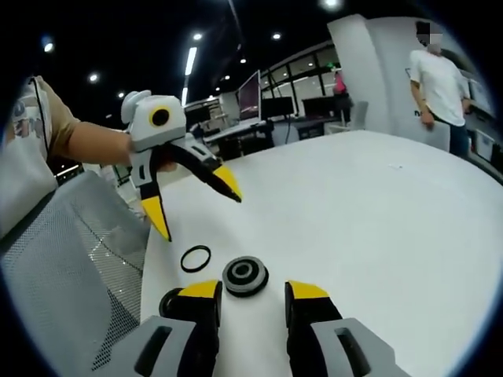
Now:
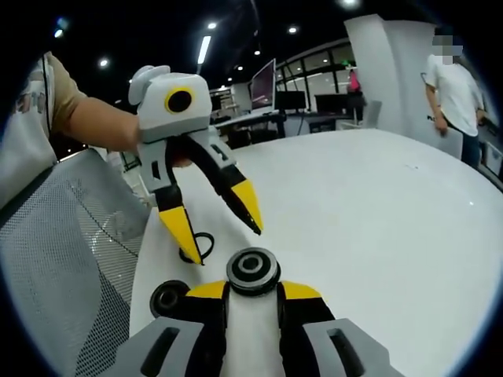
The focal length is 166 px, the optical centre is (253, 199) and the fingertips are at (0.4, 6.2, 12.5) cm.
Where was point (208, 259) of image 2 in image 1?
[206, 268]
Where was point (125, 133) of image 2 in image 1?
[119, 147]
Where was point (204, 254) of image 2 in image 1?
[202, 264]
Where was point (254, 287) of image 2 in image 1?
[246, 289]
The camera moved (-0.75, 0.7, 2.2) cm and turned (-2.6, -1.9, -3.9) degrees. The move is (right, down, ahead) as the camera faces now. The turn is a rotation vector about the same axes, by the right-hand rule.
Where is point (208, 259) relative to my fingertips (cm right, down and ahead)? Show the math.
Same point in image 1: (206, 268)
Lens distortion: small
Corrected for the turn = (206, 268) rotated by (2.6, 1.9, 3.9) degrees = (208, 256)
Parallax in y = 256 - 259 = -3 px, too small to triangulate
Estimated depth ≈ 15.8 cm
Right of the camera ≈ -4.6 cm
Down from the camera ≈ 6.1 cm
From the fingertips = (right, down, depth) - fingertips = (-4.6, 6.1, 15.8) - (0.4, 6.2, 12.5) = (-5.0, -0.1, 3.3) cm
Between the fingers? no
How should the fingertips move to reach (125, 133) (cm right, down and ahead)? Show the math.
Same point in image 1: (119, 147)
Lens distortion: too large to triangulate
Estimated depth ≈ 16.4 cm
Right of the camera ≈ -17.6 cm
Down from the camera ≈ -9.1 cm
From the fingertips = (right, down, depth) - fingertips = (-17.6, -9.1, 16.4) - (0.4, 6.2, 12.5) = (-18.0, -15.3, 3.9) cm
Between the fingers? no
